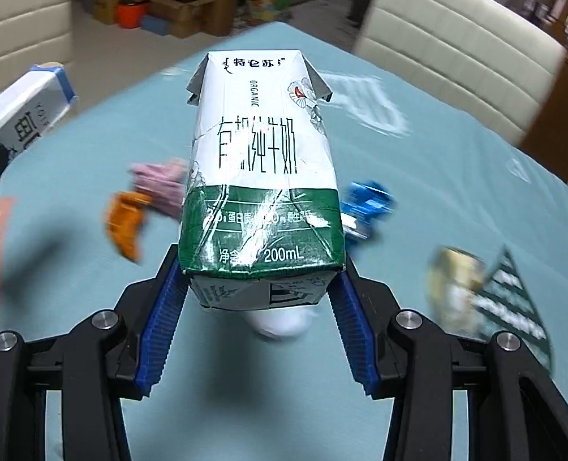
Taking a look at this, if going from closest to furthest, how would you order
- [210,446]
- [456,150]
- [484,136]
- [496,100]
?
[210,446]
[456,150]
[484,136]
[496,100]

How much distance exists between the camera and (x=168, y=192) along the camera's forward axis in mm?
238

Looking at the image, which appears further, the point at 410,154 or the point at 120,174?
the point at 410,154

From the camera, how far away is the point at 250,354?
0.21m

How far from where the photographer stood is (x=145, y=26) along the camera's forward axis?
6.253 feet

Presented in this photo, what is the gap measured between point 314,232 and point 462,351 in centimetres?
5.3

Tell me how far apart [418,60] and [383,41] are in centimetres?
7.7

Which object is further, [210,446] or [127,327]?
[210,446]

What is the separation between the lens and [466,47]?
1.731 ft

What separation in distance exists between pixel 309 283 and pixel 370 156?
0.954 feet

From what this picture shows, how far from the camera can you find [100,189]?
249mm

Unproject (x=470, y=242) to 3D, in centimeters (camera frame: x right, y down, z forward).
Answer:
(19.3, 2.0, 32.5)

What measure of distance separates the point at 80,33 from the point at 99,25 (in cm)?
17.1

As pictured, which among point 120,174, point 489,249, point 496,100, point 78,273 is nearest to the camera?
point 78,273

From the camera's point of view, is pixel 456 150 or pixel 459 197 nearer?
pixel 459 197

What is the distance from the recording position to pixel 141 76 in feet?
5.24

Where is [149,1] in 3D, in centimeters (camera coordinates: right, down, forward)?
(-87.7, -147.8, 180.7)

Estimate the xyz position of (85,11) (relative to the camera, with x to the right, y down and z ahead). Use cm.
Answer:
(-149.1, -160.1, 192.3)

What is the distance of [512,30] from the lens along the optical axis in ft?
1.54

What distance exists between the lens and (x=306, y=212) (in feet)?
0.34

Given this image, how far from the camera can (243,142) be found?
11.0 cm

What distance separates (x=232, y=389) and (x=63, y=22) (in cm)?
64.2

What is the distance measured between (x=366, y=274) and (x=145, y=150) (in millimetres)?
215
